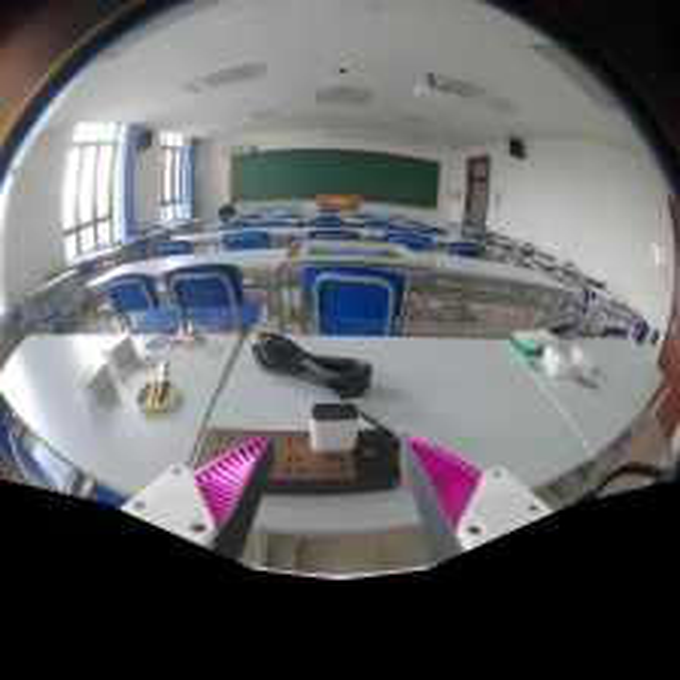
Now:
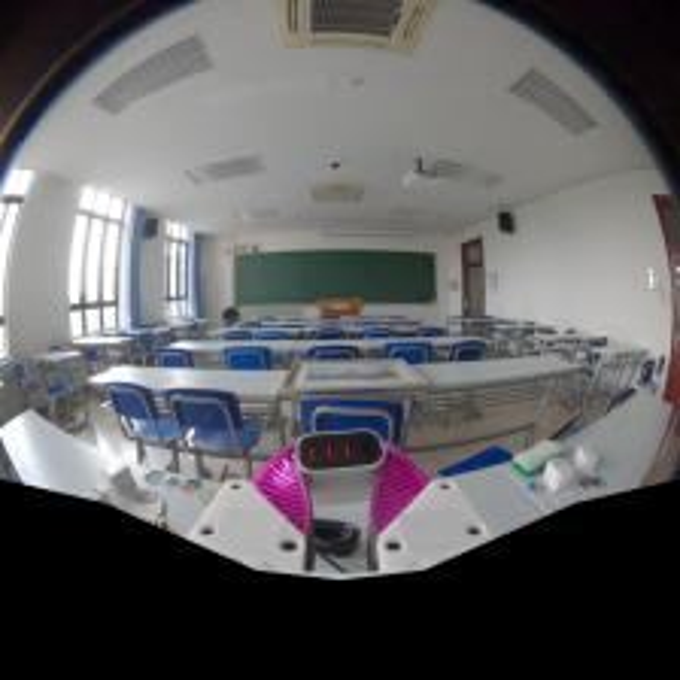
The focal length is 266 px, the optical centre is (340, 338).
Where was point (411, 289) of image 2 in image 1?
[413, 192]
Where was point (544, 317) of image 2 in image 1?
[545, 245]
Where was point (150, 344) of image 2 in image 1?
[146, 248]
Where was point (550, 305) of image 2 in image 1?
[553, 234]
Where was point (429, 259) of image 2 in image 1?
[433, 167]
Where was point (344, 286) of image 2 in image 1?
[344, 183]
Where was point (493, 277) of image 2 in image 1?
[497, 194]
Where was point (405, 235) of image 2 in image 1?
[410, 140]
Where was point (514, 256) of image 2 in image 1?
[521, 180]
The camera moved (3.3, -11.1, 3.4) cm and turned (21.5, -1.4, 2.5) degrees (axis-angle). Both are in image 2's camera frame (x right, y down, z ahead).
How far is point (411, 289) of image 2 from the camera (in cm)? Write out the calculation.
In image 1: (413, 192)
Lens distortion: too large to triangulate
Depth ≈ 698.2 cm
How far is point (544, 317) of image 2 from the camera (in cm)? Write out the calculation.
In image 1: (545, 245)
Lens distortion: too large to triangulate
Depth ≈ 363.8 cm
